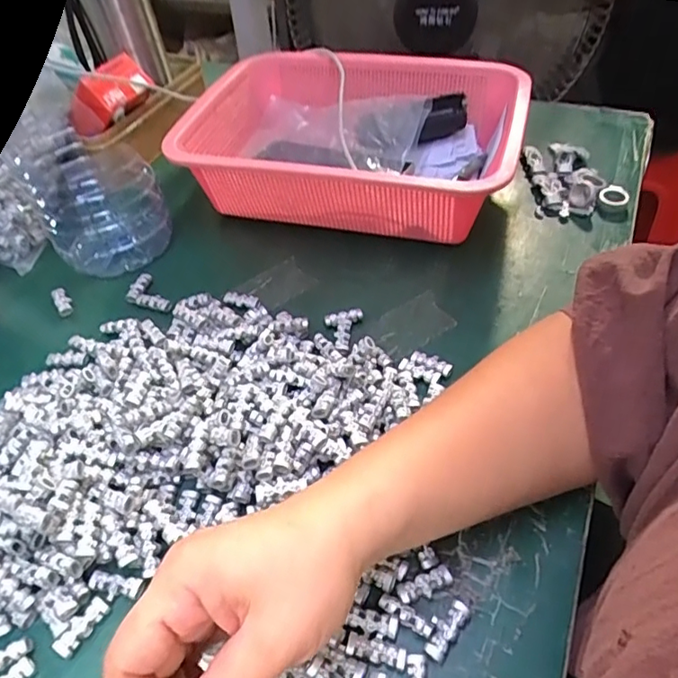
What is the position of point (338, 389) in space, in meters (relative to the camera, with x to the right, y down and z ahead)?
(0.000, 0.034, 0.373)

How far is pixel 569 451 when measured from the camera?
0.921 feet

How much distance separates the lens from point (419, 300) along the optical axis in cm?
44.1

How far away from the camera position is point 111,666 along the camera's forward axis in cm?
19.5

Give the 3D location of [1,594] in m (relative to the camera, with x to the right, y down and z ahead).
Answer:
(-0.180, 0.136, 0.293)

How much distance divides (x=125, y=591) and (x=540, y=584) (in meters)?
0.23

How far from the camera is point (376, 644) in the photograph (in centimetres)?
27.5

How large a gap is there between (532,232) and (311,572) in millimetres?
380

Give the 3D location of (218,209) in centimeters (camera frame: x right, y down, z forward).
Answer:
(-11.4, -12.2, 51.9)

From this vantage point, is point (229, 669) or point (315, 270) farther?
point (315, 270)

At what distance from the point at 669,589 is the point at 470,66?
48.7 cm

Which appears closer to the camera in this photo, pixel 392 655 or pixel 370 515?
pixel 370 515

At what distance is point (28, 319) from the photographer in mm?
466

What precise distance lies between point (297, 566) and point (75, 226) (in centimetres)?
37.0

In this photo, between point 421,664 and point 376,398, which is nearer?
point 421,664

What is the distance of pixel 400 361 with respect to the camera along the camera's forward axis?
39.4cm

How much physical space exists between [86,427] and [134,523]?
7.5 cm

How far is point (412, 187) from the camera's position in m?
0.41

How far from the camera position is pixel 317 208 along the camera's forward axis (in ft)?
1.56

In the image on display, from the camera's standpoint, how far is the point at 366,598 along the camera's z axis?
0.29 metres

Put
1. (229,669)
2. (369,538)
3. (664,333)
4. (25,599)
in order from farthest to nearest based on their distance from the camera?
(25,599) > (664,333) > (369,538) > (229,669)

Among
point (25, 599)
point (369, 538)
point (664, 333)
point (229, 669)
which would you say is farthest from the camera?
point (25, 599)

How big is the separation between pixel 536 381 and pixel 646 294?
0.07m
